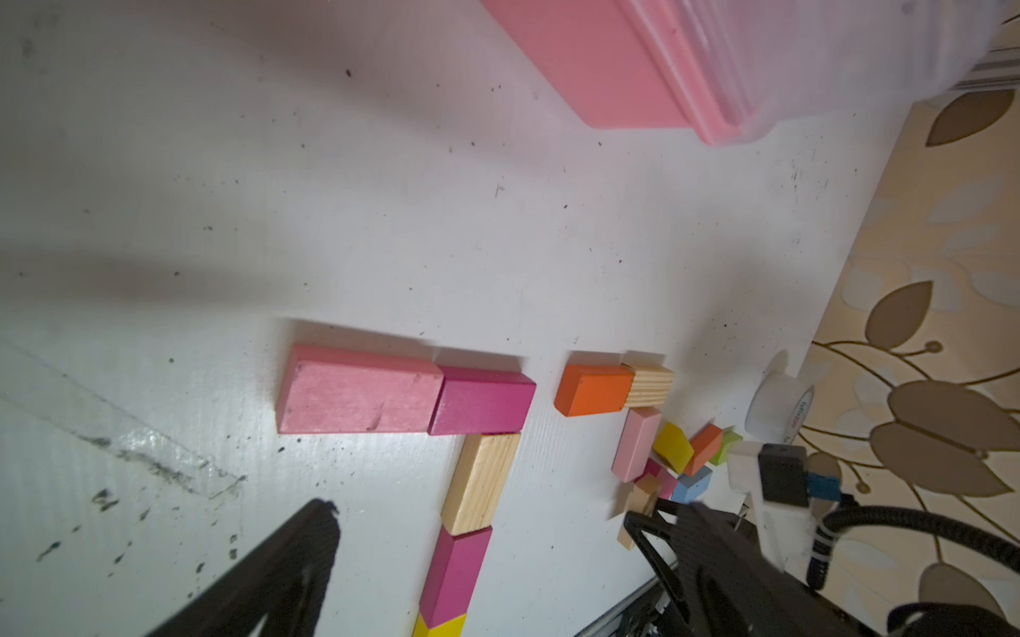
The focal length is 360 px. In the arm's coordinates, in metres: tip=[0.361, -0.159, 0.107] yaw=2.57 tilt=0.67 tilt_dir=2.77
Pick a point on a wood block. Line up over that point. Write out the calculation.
Wood block: at (486, 454)
Spot straight below the gripper: (400, 393)
Error right in the picture: about 0.044 m
Error up in the picture: about -0.054 m
Picture right, in the arm's axes = (cos(yaw), sin(yaw)) = (cos(2.57), sin(2.57)) = (-0.841, 0.541)
Picture up, in the arm's axes = (-sin(yaw), cos(yaw)) = (-0.541, -0.841)
Move = error right * picture right + error up * picture up = 0.044 * (-0.841, 0.541) + (-0.054) * (-0.541, -0.841) = (-0.008, 0.069) m
New position = tip + move = (0.361, -0.159) + (-0.008, 0.069) = (0.353, -0.090) m
Length of the move = sqrt((-0.008)^2 + 0.069^2) = 0.069 m
Lined up before moving (within 0.02 m)? 0.069 >= 0.02, so no
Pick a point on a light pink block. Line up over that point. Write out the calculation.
Light pink block: at (643, 416)
Spot straight below the gripper: (400, 393)
Error right in the picture: about 0.195 m
Error up in the picture: about -0.093 m
Picture right, in the arm's axes = (cos(yaw), sin(yaw)) = (cos(2.57), sin(2.57)) = (-0.841, 0.541)
Picture up, in the arm's axes = (-sin(yaw), cos(yaw)) = (-0.541, -0.841)
Move = error right * picture right + error up * picture up = 0.195 * (-0.841, 0.541) + (-0.093) * (-0.541, -0.841) = (-0.114, 0.184) m
New position = tip + move = (0.361, -0.159) + (-0.114, 0.184) = (0.247, 0.025) m
Length of the move = sqrt((-0.114)^2 + 0.184^2) = 0.216 m
Lined up before moving (within 0.02 m)? 0.216 >= 0.02, so no
